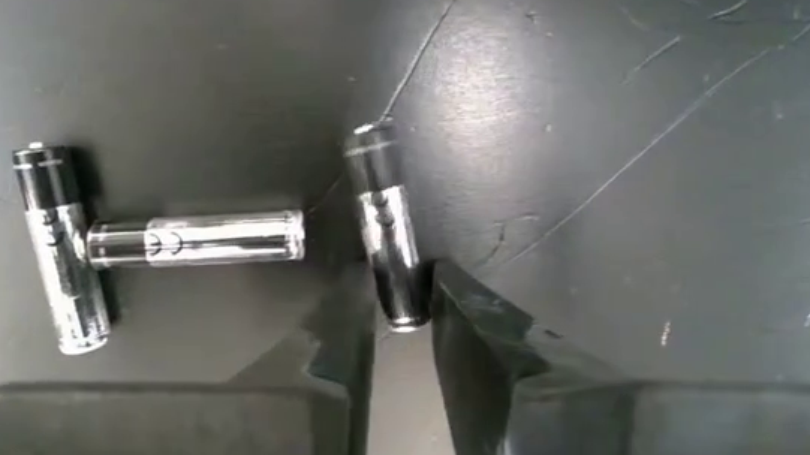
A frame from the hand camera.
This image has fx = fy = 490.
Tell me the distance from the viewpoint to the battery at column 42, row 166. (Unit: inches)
That's 3.8 in.
